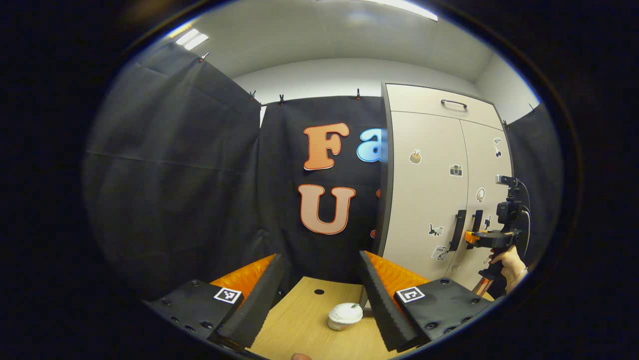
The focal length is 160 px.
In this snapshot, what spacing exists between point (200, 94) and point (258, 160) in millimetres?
579

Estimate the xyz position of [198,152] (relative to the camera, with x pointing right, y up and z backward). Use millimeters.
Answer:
(-499, 142, -522)

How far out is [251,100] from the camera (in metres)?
0.872

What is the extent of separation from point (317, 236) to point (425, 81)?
7.124 ft

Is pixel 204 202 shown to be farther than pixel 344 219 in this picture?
No

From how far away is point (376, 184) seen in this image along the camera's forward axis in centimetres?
85.0

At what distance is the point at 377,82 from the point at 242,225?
197.2 centimetres

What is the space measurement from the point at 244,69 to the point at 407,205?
116.76 inches

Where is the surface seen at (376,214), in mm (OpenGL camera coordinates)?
(328, -202, -847)

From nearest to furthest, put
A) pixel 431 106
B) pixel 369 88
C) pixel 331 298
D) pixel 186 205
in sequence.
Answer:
pixel 431 106 < pixel 186 205 < pixel 331 298 < pixel 369 88

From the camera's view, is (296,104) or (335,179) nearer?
(335,179)

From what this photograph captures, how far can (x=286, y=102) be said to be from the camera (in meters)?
1.055

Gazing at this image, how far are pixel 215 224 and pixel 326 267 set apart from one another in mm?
728

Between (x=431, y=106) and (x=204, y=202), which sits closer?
(x=431, y=106)

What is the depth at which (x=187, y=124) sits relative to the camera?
0.442 metres

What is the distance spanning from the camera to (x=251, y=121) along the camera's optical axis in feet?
2.926

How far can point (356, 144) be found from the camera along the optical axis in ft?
2.901

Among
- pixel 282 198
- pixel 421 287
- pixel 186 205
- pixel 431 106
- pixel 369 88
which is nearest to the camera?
pixel 421 287

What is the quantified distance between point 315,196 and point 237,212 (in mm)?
450

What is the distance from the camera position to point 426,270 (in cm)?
35.2

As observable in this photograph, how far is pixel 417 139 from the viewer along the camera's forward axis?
0.404 metres

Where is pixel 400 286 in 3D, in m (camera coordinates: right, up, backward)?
(0.055, -0.078, -0.075)

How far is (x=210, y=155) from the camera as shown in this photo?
1.927 ft
